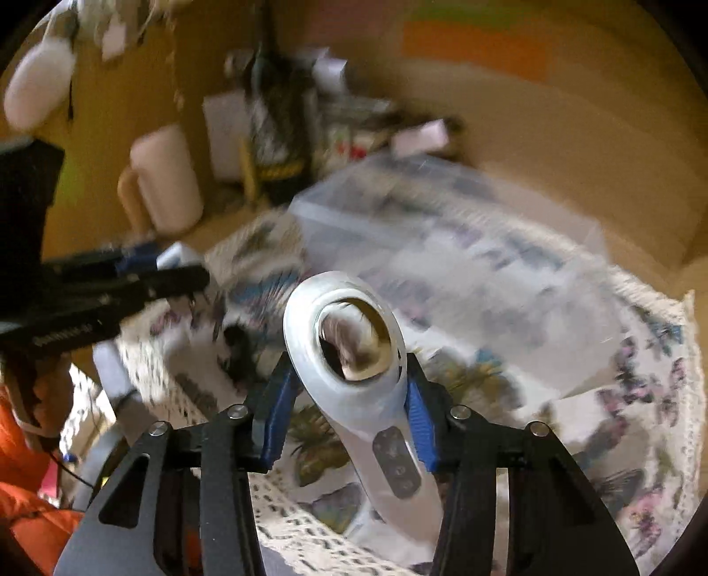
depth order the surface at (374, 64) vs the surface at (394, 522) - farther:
The surface at (374, 64)
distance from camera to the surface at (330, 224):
19.3cm
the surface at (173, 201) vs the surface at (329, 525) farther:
The surface at (173, 201)
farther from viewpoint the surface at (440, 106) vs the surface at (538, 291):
The surface at (440, 106)
